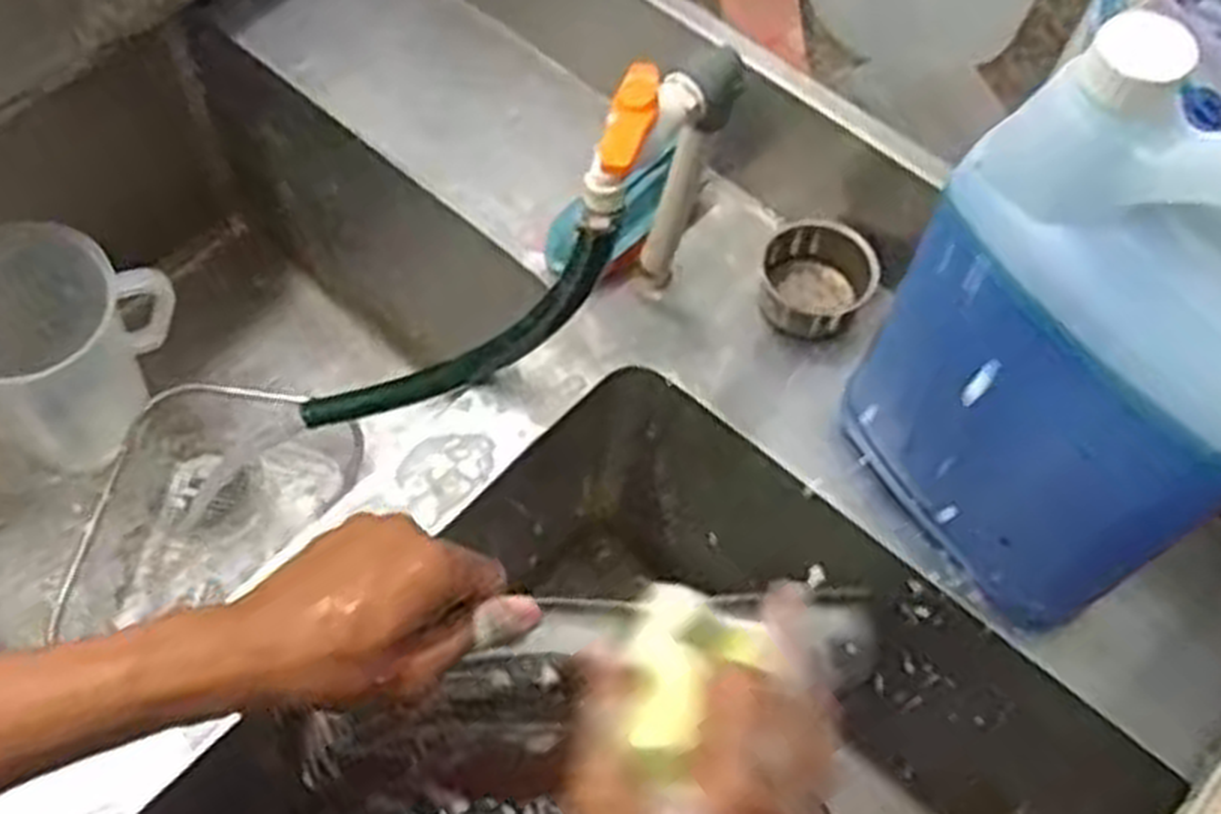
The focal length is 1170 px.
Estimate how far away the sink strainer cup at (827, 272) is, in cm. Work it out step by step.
Edge pixels: (760, 280), (880, 280)
Physical size ≈ 8.1 cm
Apparent size = 880 - 760 = 120 px
Distance from the camera = focal length · physical size / apparent size = 1170 · 8.1 / 120 = 79.0 cm
